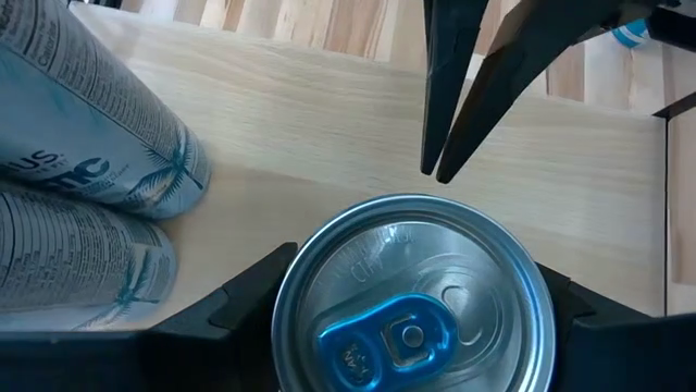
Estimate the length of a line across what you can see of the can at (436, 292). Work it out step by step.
True size ≈ 5.2 cm
Opposite edges: (278, 293), (548, 292)
Size in pixels = √((548 − 278)² + (293 − 292)²) = 270 px
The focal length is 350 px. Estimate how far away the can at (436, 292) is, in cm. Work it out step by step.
Depth = focal length × true size / size in pixels = 350 × 5.2 / 270 = 6.7 cm
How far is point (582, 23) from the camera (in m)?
0.105
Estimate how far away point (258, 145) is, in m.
0.219
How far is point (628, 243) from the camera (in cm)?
20.8
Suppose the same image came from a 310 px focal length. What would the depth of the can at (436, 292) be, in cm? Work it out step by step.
Depth = focal length × true size / size in pixels = 310 × 5.2 / 270 = 6.0 cm
